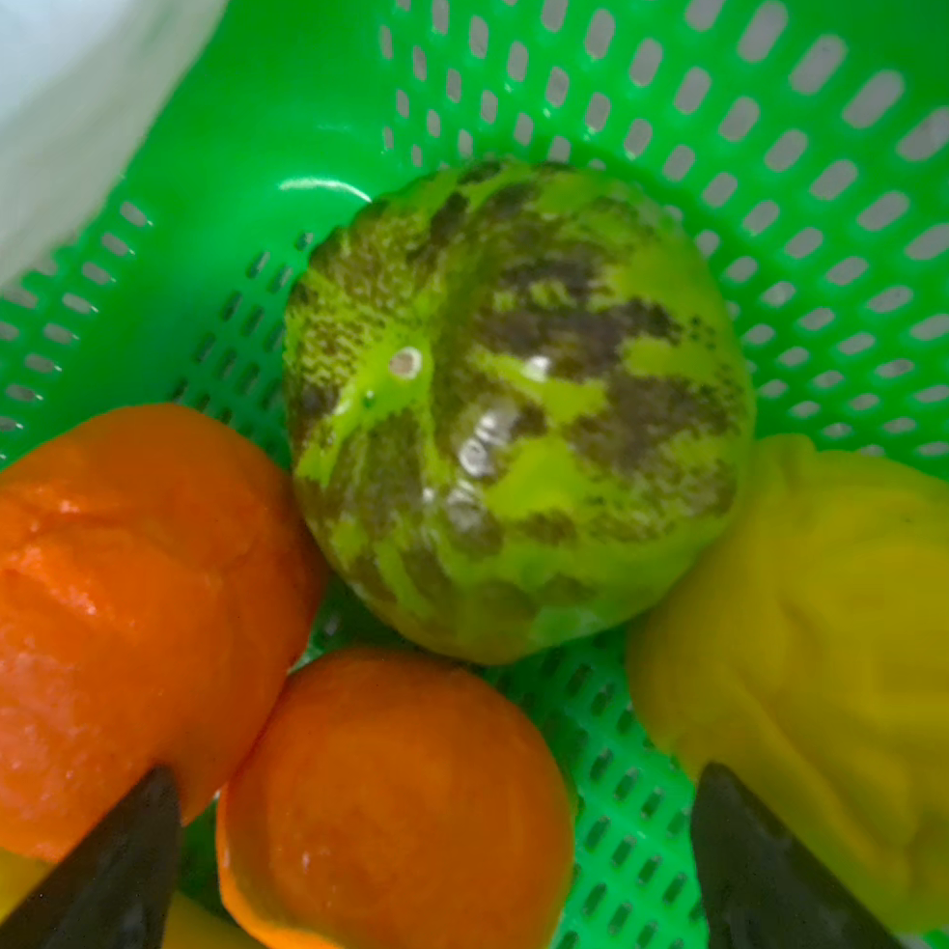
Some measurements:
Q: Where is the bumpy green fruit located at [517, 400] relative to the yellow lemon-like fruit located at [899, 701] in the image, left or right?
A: Left
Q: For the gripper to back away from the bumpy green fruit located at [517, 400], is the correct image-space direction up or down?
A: Down
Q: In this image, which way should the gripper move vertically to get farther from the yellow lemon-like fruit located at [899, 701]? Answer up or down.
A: Down
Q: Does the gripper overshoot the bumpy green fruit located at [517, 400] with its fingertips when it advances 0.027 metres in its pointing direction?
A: Yes
